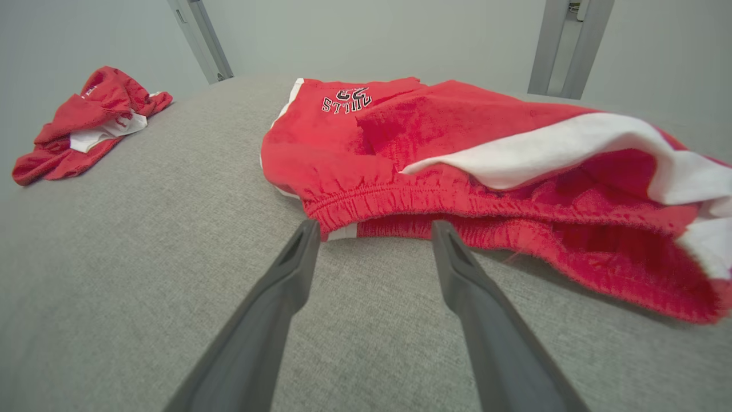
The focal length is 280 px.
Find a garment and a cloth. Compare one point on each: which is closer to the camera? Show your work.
Garment: pixel (105, 113), depth ≈ 34.8 cm
Cloth: pixel (563, 183), depth ≈ 15.1 cm
Depths: 15.1 < 34.8
Closer to the camera: cloth
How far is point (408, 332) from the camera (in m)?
0.132
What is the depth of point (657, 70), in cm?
43.2
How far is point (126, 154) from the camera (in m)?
0.334
